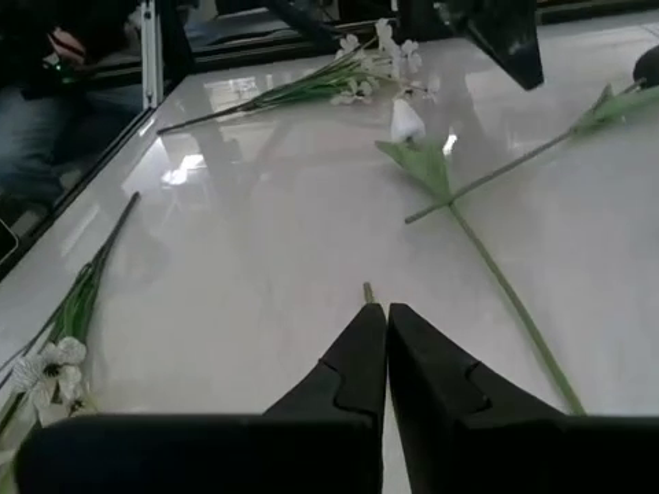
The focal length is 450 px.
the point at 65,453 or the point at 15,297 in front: The point at 65,453
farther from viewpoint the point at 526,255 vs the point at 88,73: The point at 88,73
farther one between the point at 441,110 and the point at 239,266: The point at 441,110
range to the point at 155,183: 44.2 cm
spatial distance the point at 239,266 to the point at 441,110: 27.3 cm
